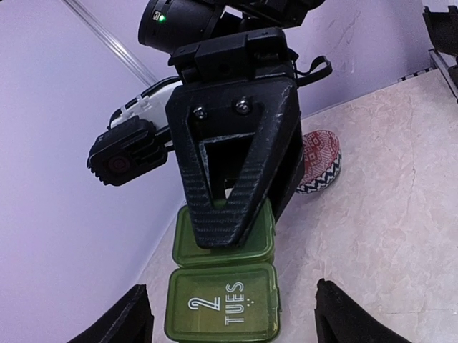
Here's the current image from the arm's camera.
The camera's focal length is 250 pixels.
Could you estimate how far the red patterned bowl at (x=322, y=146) is from the camera? No need to be exact. Reply in plain English. The camera sees the red patterned bowl at a depth of 40cm.
Does aligning the hand with the red patterned bowl involve moving right? yes
How far away from the fingertips is the lid at (x=223, y=304)? No need to be exact. Reply in plain English. Measured from the fingertips, the lid at (x=223, y=304) is 2cm away.
